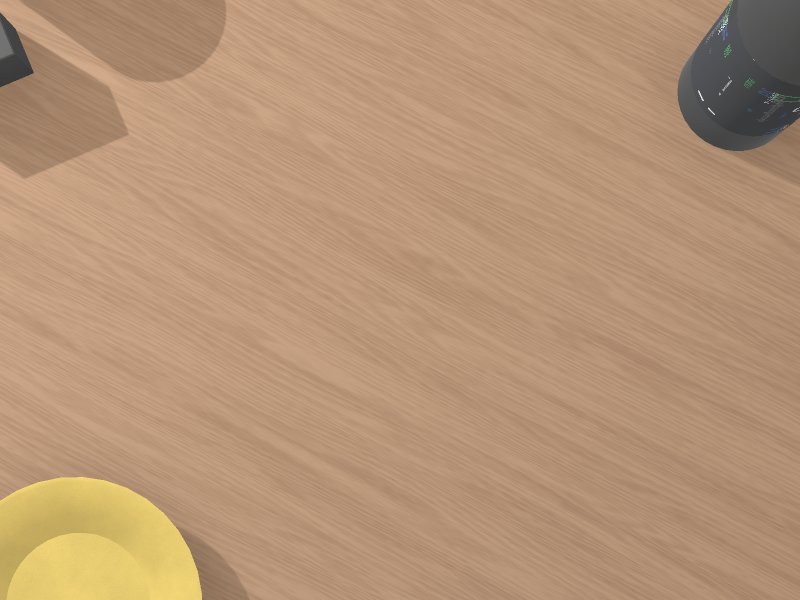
(1) The point at [132, 93] and the point at [48, 477]: distance?
A: 250 millimeters B: 176 millimeters C: 357 millimeters
Solution: A
(2) The point at [48, 477] is how far from the camera?
A: 808 millimeters B: 1447 millimeters
Solution: A
(3) the depth at the point at [706, 309]?
A: 1496 millimeters B: 245 millimeters C: 448 millimeters D: 819 millimeters
Solution: D
(4) What's the distance from my viewpoint to the point at [788, 130]?
A: 831 millimeters B: 1204 millimeters
Solution: A
(5) Distance of the point at [12, 30] from the lens?
A: 474 millimeters B: 824 millimeters
Solution: B
(6) How far is the point at [82, 231] from where the picture was taken?
A: 1659 millimeters B: 825 millimeters
Solution: B
